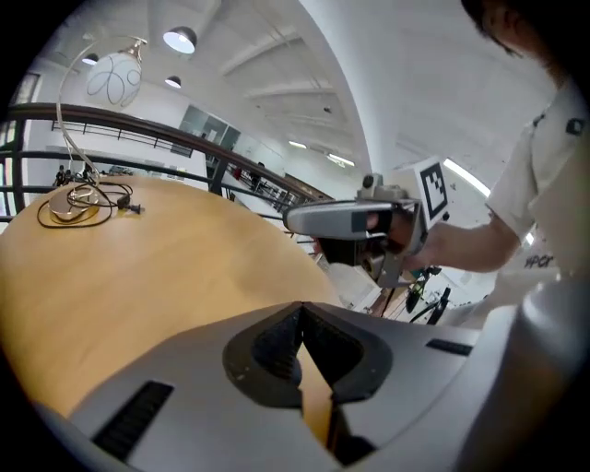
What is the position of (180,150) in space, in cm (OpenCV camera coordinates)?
(-406.0, -290.4, 347.2)

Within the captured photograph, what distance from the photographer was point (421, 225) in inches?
4.35

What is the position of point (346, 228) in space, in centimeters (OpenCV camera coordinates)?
(4.3, -0.6, 12.0)

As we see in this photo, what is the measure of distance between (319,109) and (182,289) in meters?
4.580

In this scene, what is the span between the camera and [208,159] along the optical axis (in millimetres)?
4525

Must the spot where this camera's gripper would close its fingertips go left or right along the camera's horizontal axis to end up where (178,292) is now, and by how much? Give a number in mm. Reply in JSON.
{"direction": "left", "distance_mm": 220}

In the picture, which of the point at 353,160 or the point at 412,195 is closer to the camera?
the point at 412,195

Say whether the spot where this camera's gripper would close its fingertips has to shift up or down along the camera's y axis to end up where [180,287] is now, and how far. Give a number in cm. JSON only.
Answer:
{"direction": "down", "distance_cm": 4.3}

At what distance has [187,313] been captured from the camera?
172 millimetres

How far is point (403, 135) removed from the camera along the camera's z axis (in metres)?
2.345

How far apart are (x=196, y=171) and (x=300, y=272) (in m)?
5.279

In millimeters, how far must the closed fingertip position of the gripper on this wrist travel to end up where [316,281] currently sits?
403

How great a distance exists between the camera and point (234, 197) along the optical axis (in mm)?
4603

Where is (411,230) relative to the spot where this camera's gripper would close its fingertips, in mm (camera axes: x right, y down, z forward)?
(103, -58, 3)

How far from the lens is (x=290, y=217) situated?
0.127m

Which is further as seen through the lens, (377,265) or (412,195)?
(377,265)

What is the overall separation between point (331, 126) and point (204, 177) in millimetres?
4341

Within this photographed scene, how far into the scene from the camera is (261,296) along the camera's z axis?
301 mm

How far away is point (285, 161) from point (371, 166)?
4586mm

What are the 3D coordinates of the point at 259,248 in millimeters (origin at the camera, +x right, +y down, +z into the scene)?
(-136, 48, 478)

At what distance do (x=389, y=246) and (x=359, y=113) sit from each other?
6.357 ft

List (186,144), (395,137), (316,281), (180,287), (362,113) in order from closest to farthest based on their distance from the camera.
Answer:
1. (180,287)
2. (316,281)
3. (186,144)
4. (362,113)
5. (395,137)

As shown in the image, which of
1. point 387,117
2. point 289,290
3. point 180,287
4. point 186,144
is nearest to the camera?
point 180,287

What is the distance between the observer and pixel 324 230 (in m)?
0.122

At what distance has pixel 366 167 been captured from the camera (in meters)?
2.577

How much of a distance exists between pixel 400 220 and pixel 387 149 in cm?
369.9

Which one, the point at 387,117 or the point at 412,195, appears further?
the point at 387,117
